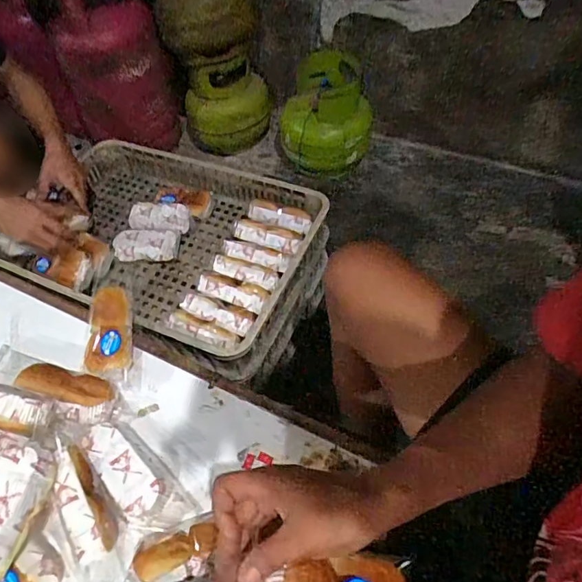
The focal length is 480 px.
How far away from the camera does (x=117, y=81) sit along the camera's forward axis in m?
1.457

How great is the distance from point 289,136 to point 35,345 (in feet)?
2.865

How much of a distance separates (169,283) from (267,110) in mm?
714

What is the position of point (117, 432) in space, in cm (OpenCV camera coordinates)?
(-23.0, 18.7, 63.8)

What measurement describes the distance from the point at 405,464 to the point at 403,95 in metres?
1.146

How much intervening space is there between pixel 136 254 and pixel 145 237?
39 millimetres

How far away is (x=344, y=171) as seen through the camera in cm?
137.5

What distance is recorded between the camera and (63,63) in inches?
53.60

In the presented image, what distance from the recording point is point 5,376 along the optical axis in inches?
28.15

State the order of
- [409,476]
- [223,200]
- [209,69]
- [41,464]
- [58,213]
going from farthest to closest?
[209,69] > [223,200] > [58,213] > [41,464] > [409,476]

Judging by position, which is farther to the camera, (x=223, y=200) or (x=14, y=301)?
(x=223, y=200)

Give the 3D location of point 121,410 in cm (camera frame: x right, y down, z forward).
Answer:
(-24.2, 16.9, 68.8)

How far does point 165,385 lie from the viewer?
71.9 cm

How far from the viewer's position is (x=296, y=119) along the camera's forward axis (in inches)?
50.87

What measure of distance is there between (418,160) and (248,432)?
107.1 centimetres

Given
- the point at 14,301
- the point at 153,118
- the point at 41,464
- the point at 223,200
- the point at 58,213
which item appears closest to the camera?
the point at 41,464

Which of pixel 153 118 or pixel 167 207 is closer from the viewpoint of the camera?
pixel 167 207

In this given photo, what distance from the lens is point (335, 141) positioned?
131.5 cm

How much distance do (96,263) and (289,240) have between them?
1.299 ft

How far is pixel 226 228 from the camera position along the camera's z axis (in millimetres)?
1084

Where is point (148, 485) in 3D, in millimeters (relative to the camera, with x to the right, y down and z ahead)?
(-174, 236, 593)

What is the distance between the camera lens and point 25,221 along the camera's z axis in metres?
0.884

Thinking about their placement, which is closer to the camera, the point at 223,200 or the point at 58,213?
the point at 58,213
